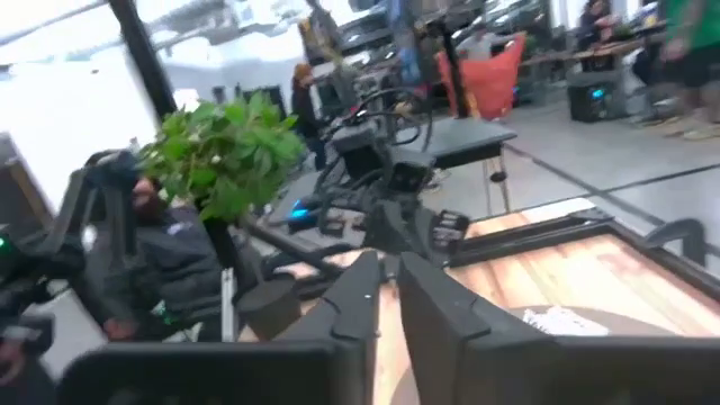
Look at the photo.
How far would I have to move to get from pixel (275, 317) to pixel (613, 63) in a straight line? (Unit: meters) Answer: Roughly 5.090 m.
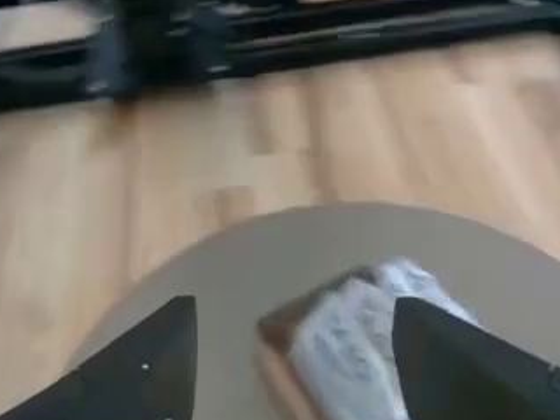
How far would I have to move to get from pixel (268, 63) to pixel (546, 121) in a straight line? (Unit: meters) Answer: Roughly 0.238 m.
